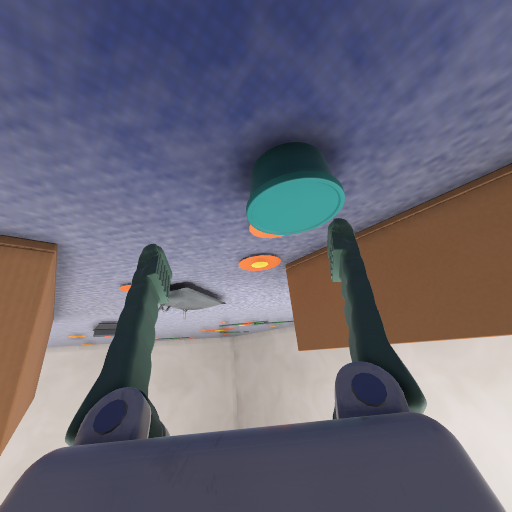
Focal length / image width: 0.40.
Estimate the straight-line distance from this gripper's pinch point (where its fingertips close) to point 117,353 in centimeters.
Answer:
10.9

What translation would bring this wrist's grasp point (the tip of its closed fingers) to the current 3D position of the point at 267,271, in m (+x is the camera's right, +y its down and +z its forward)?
(0.041, 0.051, 0.474)

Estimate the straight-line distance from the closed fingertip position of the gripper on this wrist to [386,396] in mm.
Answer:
131

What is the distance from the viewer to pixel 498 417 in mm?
1322

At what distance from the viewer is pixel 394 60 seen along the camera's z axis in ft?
0.59

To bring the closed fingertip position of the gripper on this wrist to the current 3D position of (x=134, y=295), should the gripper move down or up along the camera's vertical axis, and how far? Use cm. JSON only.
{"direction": "down", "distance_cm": 2.7}

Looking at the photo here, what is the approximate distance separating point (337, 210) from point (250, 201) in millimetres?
108

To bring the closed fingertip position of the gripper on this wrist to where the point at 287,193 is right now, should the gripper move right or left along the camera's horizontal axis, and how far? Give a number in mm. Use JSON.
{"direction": "right", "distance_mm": 40}

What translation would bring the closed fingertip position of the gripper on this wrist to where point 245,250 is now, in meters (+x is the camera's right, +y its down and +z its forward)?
(-0.016, -0.007, 0.322)

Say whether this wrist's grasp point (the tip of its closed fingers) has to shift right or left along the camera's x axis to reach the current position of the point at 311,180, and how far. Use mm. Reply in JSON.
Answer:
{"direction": "right", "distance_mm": 61}

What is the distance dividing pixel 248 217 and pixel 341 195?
0.11 metres

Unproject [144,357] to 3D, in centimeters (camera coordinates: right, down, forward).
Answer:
(-5.0, 4.5, 10.0)

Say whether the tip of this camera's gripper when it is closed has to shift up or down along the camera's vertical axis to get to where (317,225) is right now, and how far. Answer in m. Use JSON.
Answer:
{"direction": "up", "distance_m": 0.035}

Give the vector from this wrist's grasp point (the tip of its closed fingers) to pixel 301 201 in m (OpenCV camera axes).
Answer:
(0.058, -0.055, 0.071)

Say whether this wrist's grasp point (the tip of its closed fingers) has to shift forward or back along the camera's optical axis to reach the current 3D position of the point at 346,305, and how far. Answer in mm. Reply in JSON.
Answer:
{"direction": "back", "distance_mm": 68}

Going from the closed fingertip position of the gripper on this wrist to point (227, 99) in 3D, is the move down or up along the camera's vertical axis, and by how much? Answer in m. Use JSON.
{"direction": "up", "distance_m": 0.133}

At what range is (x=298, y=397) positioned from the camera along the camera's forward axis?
93.93 inches

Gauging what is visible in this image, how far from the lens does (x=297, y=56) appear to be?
6.76 inches

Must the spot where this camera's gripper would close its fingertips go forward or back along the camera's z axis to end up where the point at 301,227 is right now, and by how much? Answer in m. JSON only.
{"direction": "forward", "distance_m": 0.126}

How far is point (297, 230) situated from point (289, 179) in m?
0.11
